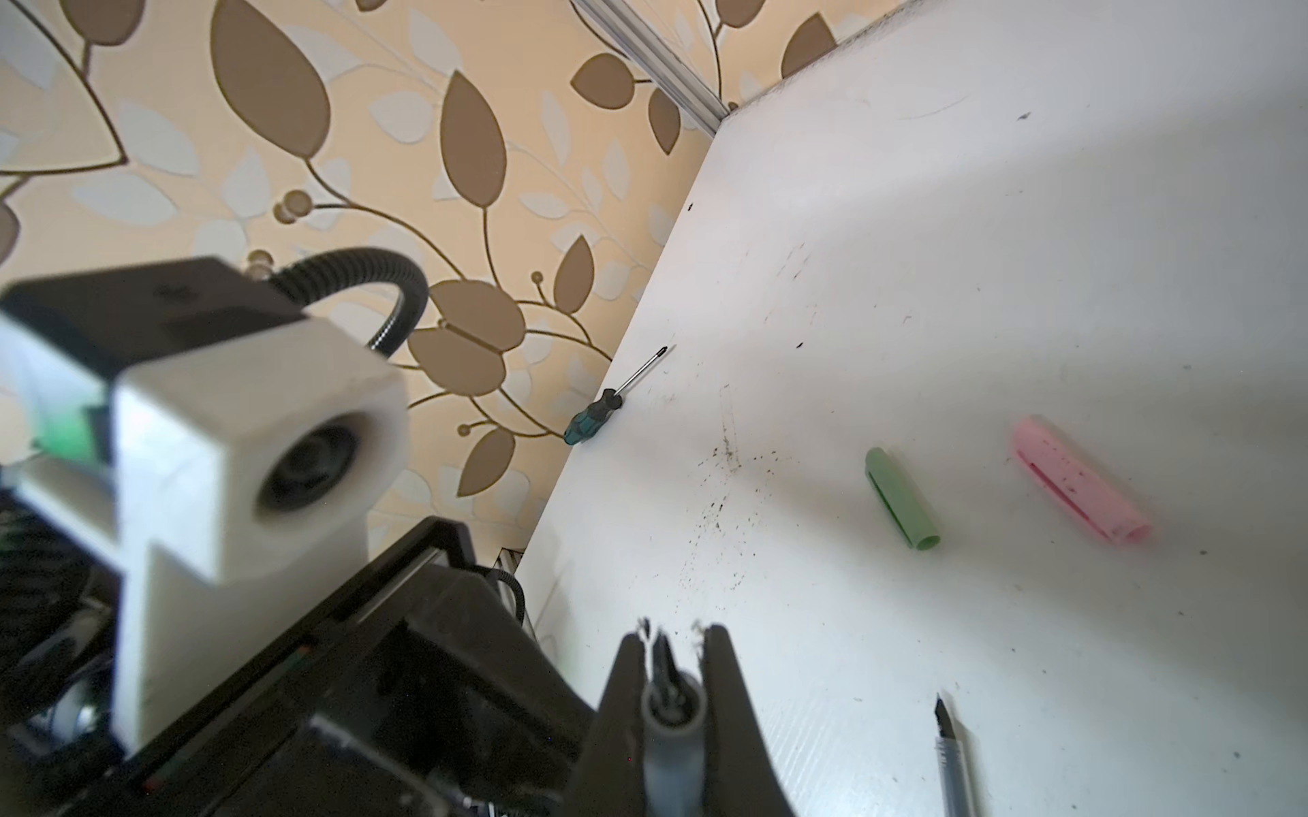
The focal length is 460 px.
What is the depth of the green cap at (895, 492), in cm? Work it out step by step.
Real span ≈ 5.8 cm
Edges: (870, 450), (929, 547)
Apparent span = √((929 - 870)² + (547 - 450)²) = 114 px
Distance = focal length × real span / apparent span = 460 × 5.8 / 114 = 23.4 cm
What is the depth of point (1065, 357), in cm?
21.7
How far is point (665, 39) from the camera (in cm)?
66.8
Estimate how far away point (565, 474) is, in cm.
63.7
